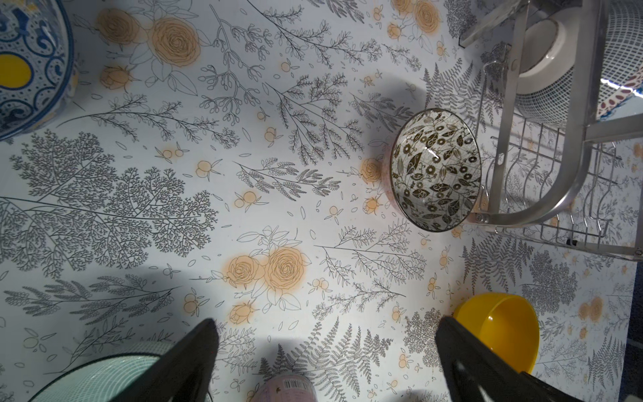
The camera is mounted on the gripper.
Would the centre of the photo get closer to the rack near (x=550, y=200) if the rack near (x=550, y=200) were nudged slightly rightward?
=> no
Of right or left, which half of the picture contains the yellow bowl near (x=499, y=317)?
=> right
